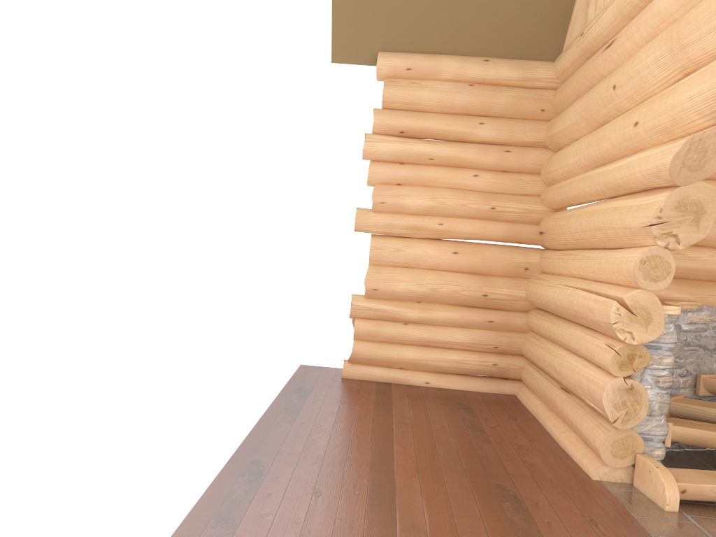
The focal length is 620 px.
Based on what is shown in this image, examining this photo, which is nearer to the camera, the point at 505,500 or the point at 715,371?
the point at 505,500

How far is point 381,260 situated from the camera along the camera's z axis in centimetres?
831

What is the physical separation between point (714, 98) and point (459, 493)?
3195 millimetres

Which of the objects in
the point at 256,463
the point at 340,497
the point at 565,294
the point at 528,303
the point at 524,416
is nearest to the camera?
the point at 340,497

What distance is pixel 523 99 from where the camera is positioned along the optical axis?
8.01 meters

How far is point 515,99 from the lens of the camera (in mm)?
8009

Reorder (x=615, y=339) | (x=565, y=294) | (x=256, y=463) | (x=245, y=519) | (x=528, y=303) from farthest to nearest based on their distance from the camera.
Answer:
(x=528, y=303) > (x=565, y=294) > (x=615, y=339) > (x=256, y=463) > (x=245, y=519)

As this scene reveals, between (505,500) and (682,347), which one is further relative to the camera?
(682,347)

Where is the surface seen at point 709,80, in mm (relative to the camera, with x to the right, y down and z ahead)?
(2190, -1174, 3864)

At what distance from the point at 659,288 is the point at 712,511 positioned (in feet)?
5.67

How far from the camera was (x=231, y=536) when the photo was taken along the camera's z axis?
12.0 feet

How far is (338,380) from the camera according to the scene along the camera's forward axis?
8.23 m

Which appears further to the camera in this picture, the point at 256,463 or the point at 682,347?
the point at 682,347

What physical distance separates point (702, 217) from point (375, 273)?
4.32 metres

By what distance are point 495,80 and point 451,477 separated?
527 centimetres

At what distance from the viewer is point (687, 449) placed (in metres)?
6.33

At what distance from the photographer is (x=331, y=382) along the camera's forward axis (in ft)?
26.5

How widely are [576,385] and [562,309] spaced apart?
2.94 feet

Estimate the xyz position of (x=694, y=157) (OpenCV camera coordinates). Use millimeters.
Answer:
(2316, -762, 4266)

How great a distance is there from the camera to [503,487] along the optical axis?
4.85 meters

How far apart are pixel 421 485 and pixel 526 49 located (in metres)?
5.81

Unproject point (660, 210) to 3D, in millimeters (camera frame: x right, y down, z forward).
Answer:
(2292, -437, 4699)

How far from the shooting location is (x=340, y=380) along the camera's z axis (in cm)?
824
